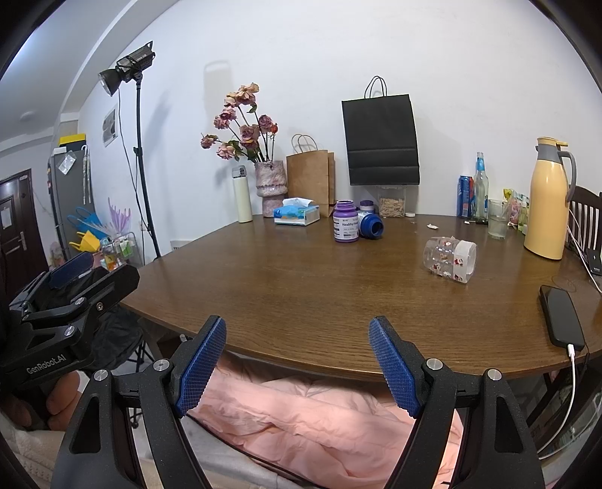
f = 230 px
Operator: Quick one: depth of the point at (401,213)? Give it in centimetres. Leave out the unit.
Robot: 77.1
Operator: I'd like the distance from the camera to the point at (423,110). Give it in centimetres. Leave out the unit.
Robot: 66.6
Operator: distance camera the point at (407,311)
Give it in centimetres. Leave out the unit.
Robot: 28.2
